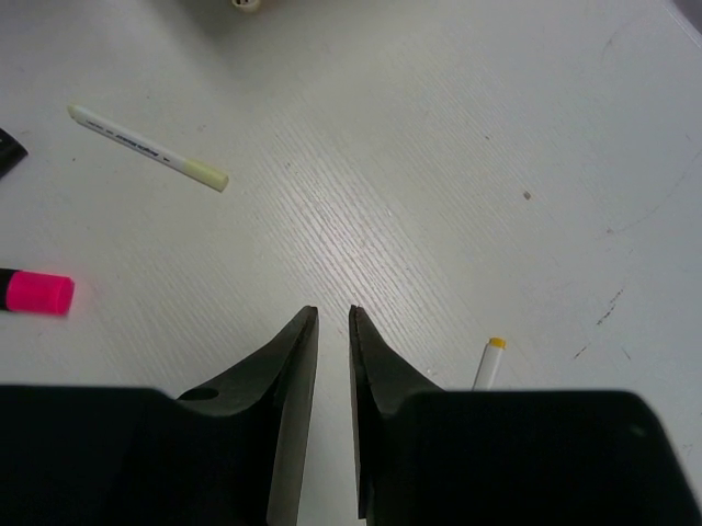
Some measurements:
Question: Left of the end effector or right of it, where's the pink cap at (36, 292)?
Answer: Left!

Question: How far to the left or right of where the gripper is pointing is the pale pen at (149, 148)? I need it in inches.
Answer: 5.6 inches left, more or less.

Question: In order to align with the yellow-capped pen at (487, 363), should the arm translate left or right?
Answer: That's right.

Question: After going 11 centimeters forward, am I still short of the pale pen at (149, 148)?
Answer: yep

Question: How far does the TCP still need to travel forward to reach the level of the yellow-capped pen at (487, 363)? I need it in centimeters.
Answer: About 6.5 centimeters.

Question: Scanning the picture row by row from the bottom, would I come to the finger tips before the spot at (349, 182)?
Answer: Yep.

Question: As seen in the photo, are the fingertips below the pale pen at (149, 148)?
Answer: Yep.

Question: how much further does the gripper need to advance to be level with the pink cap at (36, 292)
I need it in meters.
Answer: 0.080 meters or so.

